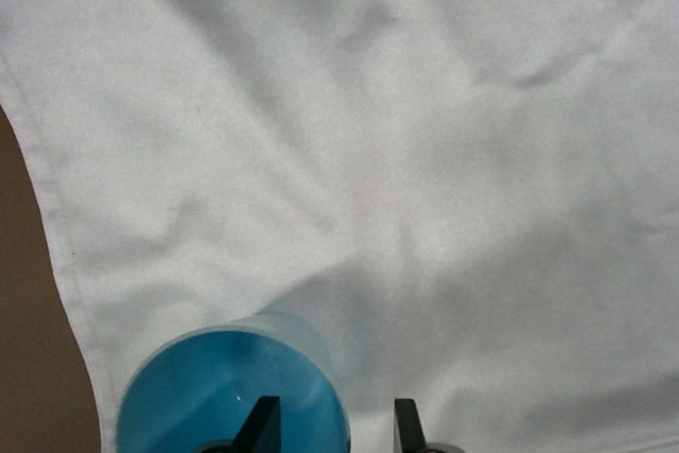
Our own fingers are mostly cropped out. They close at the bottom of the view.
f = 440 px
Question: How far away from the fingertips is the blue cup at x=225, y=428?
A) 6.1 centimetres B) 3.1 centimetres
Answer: A

